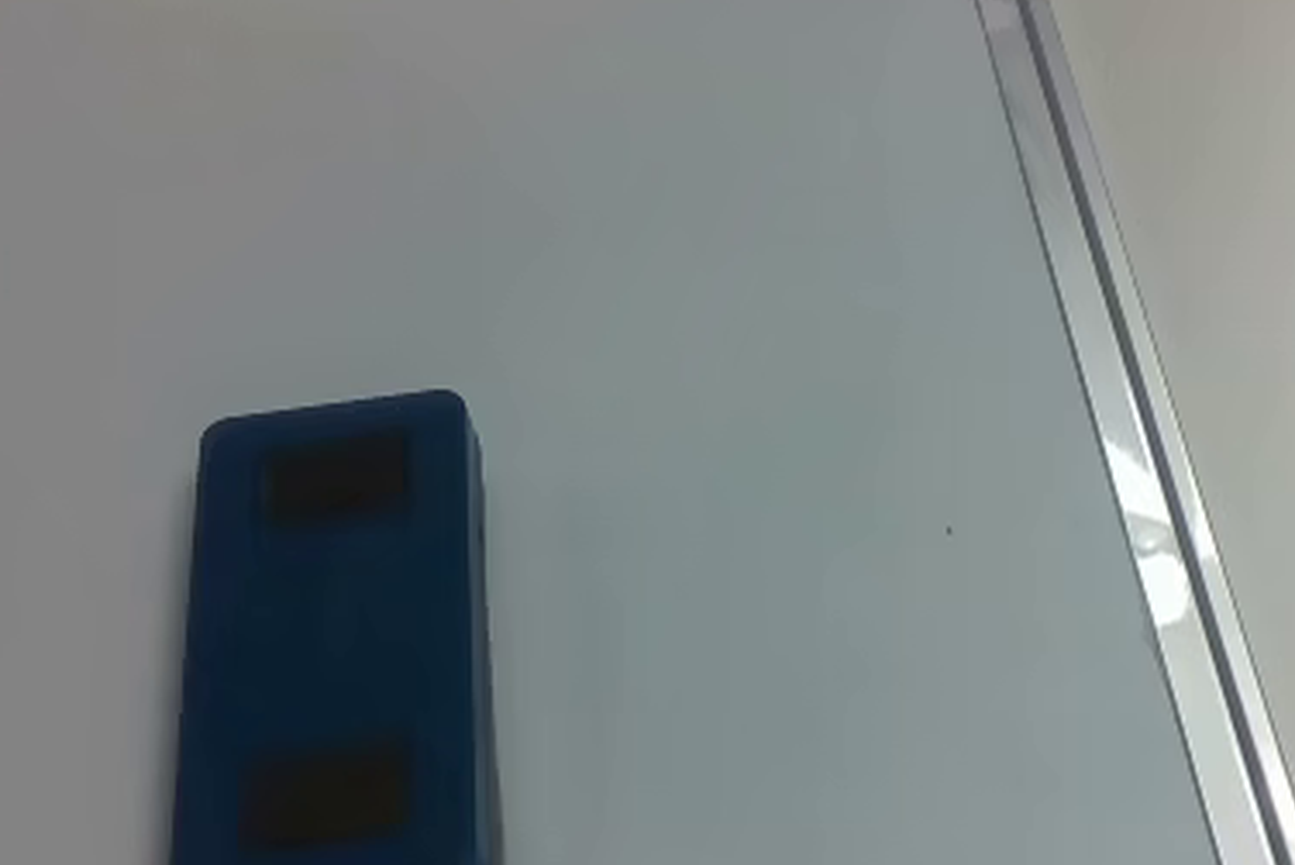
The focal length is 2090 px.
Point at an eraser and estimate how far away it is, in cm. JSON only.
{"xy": [335, 677], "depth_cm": 37.8}
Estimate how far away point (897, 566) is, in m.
0.414
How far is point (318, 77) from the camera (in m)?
0.504
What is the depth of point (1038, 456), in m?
0.431
